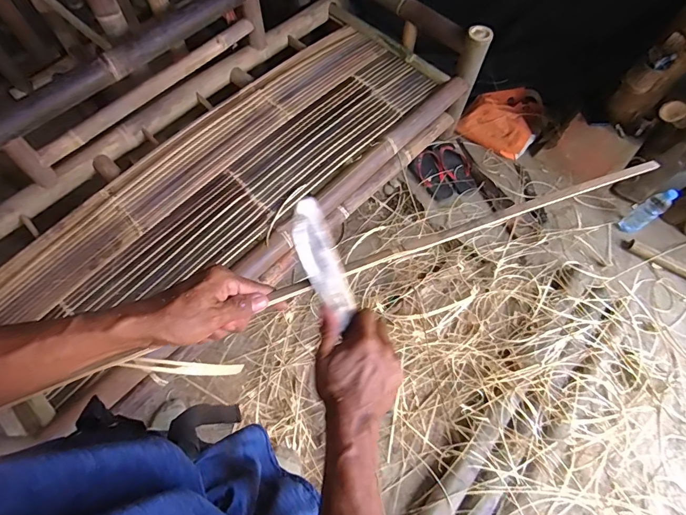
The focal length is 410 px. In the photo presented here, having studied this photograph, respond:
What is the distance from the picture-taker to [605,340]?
3.934 ft

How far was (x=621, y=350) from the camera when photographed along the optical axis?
120.6 cm

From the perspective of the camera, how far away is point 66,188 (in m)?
1.220

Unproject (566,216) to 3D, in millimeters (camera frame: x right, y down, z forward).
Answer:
(802, -148, 1461)

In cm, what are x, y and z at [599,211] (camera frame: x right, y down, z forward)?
(91.6, -16.4, 145.1)

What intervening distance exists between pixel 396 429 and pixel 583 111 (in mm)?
1221

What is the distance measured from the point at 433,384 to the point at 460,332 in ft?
0.592

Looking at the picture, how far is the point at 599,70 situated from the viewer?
1339 millimetres

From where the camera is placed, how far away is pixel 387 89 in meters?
1.318

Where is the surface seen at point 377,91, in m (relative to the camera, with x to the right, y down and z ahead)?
(0.111, -0.535, 1.315)

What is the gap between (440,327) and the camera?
1276mm

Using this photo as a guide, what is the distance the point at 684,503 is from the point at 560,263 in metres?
0.732

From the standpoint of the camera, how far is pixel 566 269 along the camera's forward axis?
132.5 centimetres

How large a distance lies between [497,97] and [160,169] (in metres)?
1.210

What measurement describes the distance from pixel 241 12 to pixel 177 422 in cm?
125.6

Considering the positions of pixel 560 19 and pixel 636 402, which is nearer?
pixel 636 402

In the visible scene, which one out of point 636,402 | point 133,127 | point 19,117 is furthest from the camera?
point 133,127

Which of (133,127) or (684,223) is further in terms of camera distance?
(684,223)

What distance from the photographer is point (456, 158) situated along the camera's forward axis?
1531 millimetres

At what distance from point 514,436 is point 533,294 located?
0.439 m

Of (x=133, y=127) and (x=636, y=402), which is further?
(x=133, y=127)

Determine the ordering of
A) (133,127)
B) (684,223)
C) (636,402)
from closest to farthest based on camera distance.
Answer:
(636,402), (133,127), (684,223)

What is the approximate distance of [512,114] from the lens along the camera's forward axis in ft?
4.942
